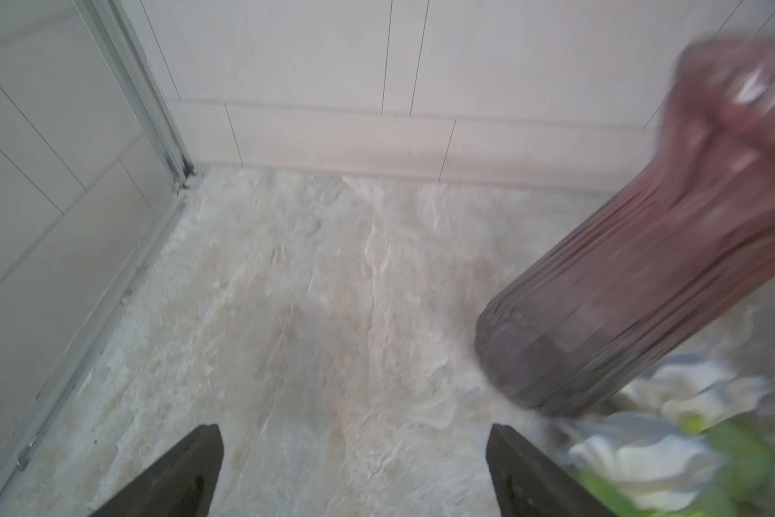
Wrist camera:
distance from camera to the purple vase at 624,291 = 15 cm
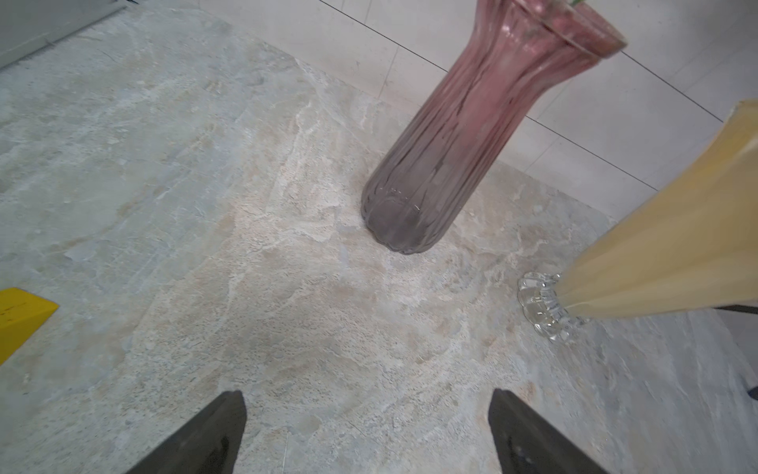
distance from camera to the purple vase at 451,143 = 21 cm
